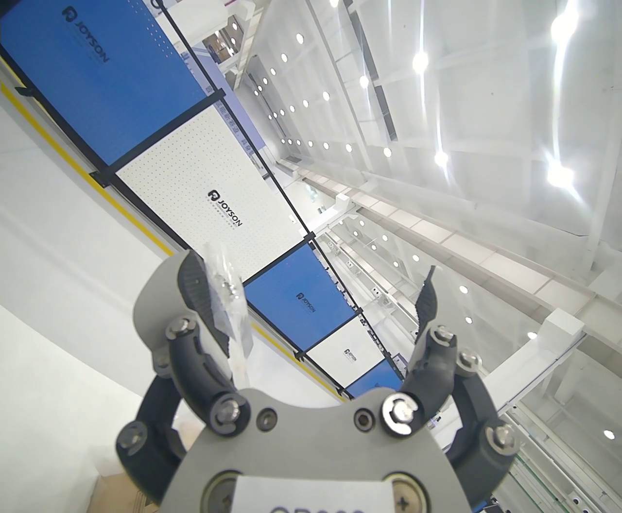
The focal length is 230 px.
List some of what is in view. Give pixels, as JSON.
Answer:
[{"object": "clear plastic bag", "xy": [229, 296]}]

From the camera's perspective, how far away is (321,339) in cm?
324.2

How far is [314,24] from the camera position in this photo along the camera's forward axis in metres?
9.198

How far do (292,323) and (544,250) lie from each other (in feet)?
27.441

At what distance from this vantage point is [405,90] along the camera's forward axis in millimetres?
8050

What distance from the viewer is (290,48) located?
37.215 ft

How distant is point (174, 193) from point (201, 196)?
0.219m

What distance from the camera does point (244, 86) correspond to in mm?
14136

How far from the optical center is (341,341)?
3388mm

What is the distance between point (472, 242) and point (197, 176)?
9.538 m

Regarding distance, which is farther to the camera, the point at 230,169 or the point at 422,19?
the point at 422,19

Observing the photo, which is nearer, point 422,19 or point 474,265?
point 422,19

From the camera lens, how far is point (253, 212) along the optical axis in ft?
7.281

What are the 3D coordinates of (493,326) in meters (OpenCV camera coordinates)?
(6.851, 2.771, 8.841)

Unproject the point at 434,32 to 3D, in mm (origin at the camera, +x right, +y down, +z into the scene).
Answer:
(3273, -6348, 6078)

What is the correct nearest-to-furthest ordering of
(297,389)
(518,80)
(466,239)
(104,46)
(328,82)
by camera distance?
(104,46), (297,389), (518,80), (466,239), (328,82)

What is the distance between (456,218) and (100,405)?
1074.1 centimetres

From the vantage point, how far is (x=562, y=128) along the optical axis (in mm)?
4916
